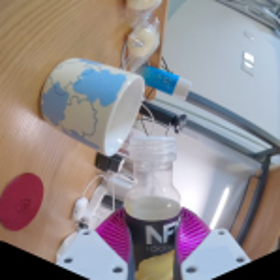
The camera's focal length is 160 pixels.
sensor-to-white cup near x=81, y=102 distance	0.120 m
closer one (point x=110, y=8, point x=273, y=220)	point x=110, y=8
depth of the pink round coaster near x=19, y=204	0.146 m
